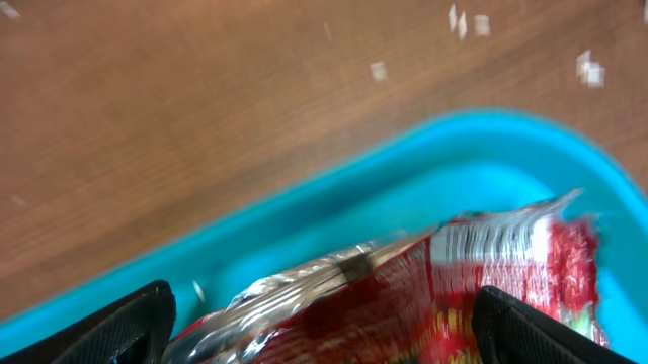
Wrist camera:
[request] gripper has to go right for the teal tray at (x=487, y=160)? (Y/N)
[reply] Y
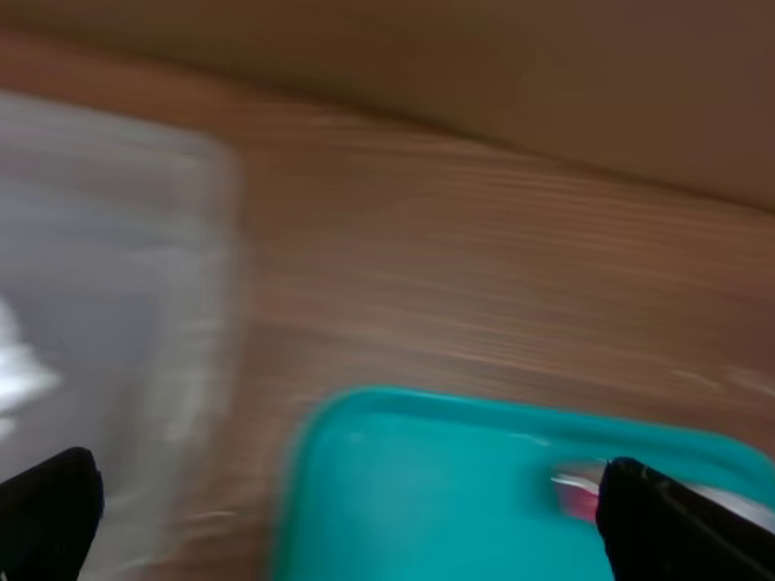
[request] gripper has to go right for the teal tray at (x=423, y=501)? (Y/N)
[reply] Y
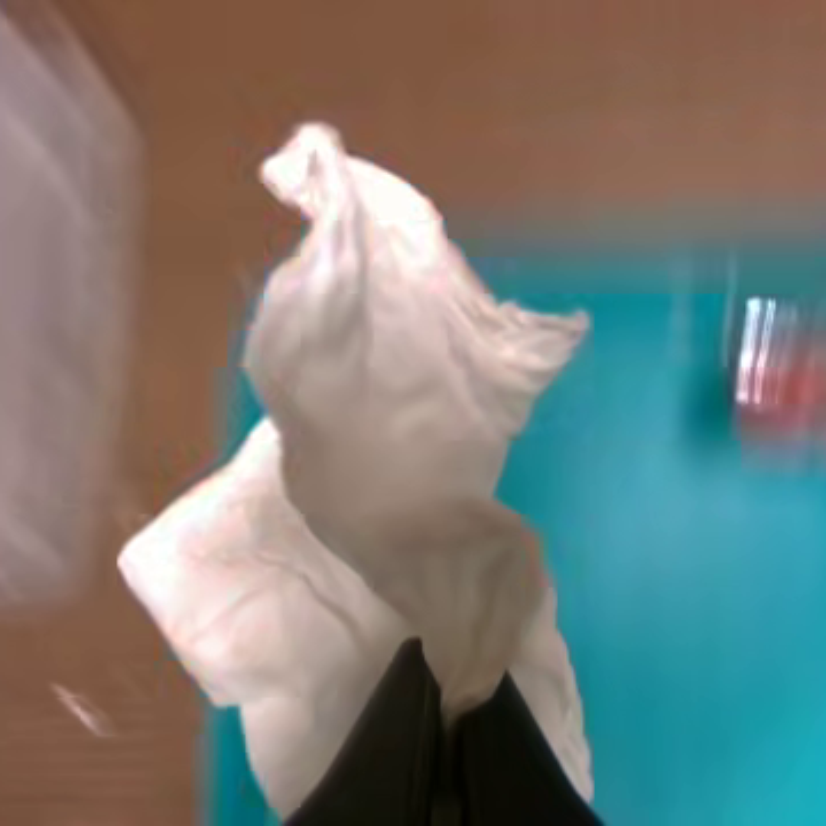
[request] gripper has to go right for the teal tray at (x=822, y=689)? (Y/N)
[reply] Y
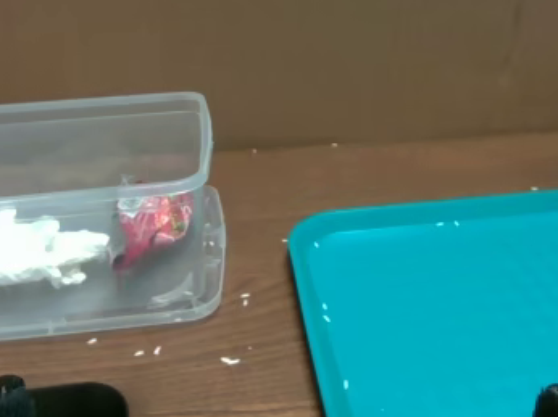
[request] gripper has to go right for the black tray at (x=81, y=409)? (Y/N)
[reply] N
